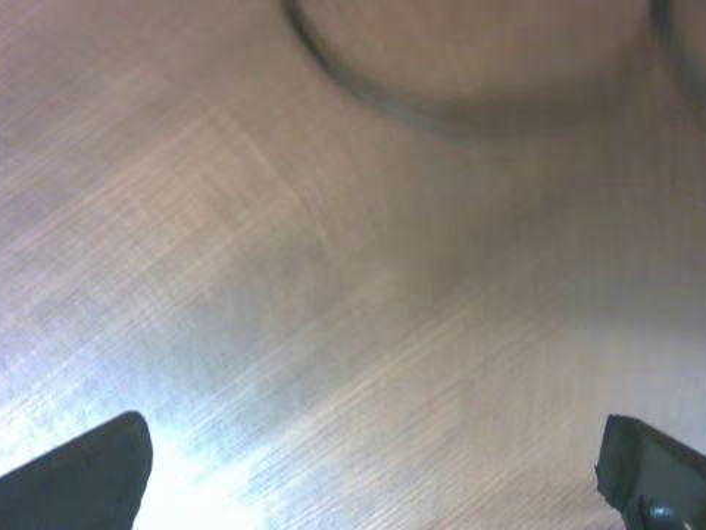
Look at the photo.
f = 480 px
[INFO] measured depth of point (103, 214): 18 centimetres
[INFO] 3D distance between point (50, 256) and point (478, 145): 17 centimetres
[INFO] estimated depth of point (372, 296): 17 centimetres
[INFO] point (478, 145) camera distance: 17 centimetres
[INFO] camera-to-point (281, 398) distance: 18 centimetres
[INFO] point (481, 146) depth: 17 centimetres
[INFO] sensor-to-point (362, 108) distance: 17 centimetres
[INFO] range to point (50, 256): 19 centimetres
